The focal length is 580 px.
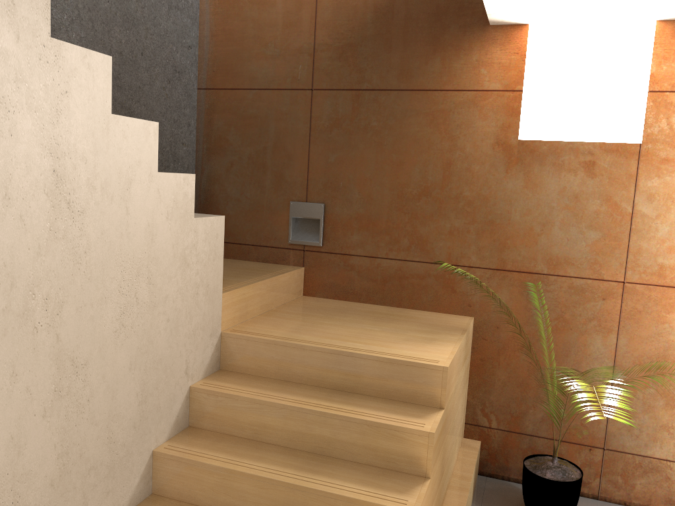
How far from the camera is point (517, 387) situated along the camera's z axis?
3.28 metres

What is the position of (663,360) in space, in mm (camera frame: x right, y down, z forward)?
(1688, 555, 3027)

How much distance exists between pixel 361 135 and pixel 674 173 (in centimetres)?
165

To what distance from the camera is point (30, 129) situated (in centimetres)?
160

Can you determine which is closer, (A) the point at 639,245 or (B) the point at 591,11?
(B) the point at 591,11

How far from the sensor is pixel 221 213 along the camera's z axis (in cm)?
378

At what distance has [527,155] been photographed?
124 inches

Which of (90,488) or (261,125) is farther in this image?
(261,125)

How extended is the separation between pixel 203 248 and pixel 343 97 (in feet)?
4.71

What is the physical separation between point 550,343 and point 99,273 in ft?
7.78

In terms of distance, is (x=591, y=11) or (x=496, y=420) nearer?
(x=591, y=11)

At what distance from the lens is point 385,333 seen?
285 centimetres

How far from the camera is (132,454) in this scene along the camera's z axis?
7.10 feet

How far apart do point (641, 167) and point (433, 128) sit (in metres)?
1.09

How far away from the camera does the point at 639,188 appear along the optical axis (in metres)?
2.98

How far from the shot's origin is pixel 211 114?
3.74 metres

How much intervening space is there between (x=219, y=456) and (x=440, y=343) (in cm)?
111

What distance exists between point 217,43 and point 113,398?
96.5 inches

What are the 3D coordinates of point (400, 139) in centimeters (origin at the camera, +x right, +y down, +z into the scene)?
(36, -65, 336)

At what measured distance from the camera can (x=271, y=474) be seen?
7.06 ft

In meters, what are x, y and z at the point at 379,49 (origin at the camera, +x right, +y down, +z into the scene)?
(0.24, -1.17, 3.35)

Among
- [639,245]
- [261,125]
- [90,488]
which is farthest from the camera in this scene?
[261,125]

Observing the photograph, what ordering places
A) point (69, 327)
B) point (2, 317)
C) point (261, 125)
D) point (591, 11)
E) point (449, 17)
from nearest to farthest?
point (2, 317) → point (69, 327) → point (591, 11) → point (449, 17) → point (261, 125)
